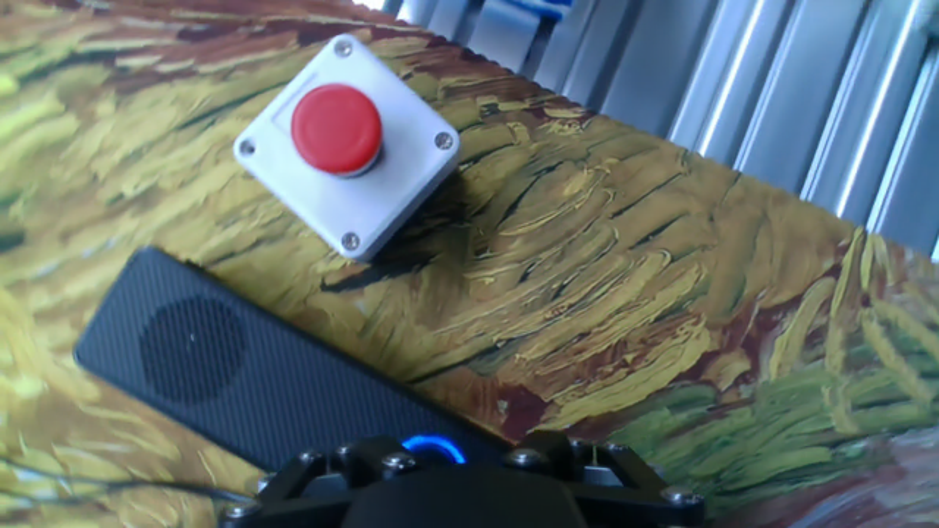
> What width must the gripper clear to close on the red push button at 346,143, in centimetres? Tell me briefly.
The red push button at 346,143 is roughly 3.3 centimetres across.
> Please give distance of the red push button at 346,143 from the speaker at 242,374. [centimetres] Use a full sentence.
A string stretched from the red push button at 346,143 to the speaker at 242,374 would measure 11.1 centimetres.
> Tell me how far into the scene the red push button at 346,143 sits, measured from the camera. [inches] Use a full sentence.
The range from the camera to the red push button at 346,143 is 9.7 inches.
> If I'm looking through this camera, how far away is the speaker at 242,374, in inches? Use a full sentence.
The distance from the camera to the speaker at 242,374 is 11.1 inches.
